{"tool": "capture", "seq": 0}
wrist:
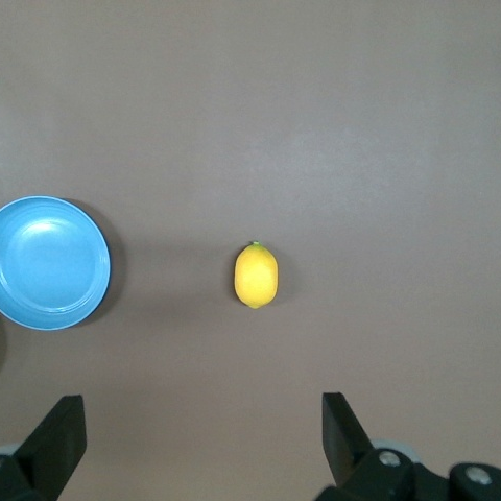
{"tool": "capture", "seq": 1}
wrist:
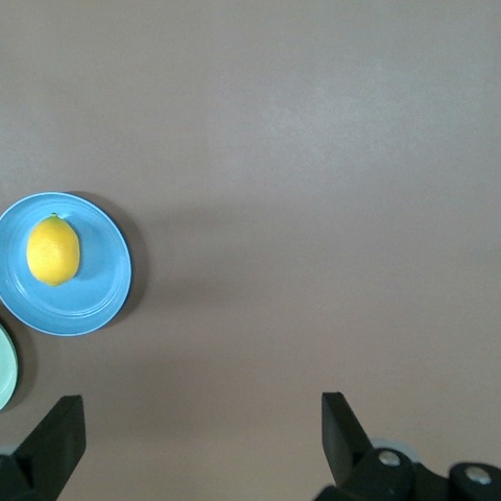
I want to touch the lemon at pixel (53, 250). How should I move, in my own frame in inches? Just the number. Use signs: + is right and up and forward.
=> -8.0, +0.9, +13.2
